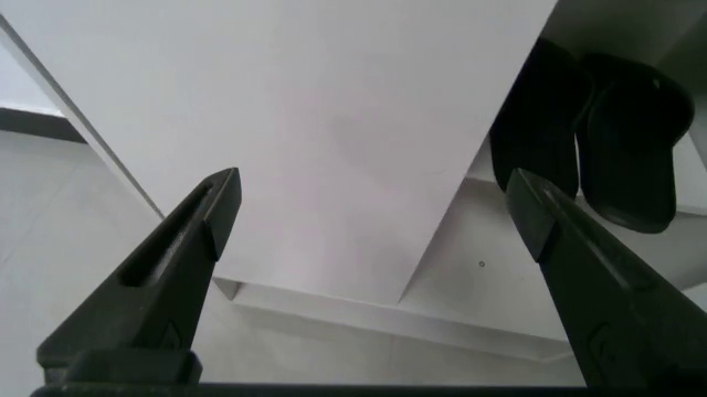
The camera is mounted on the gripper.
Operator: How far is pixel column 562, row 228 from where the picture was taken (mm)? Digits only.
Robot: 94
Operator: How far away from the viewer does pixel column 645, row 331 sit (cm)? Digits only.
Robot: 6.6
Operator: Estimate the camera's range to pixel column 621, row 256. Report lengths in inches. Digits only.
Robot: 3.2
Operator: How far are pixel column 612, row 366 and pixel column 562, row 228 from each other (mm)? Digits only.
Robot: 34
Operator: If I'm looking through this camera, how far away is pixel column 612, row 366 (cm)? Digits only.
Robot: 7.5
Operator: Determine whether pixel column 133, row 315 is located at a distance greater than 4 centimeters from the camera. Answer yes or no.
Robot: Yes.
